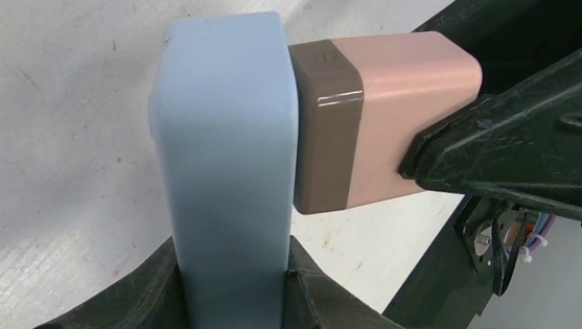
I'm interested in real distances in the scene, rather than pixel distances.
Any idea how far point (348, 68) is from point (551, 297)?
Answer: 61.0 centimetres.
Any idea how far point (130, 67) is from point (379, 44)?
Answer: 11.8 centimetres.
Any idea how far point (491, 71) is from point (30, 24)?
Answer: 16.2 centimetres.
Please report the distance between the lens and point (379, 44).
Answer: 11.2 centimetres.
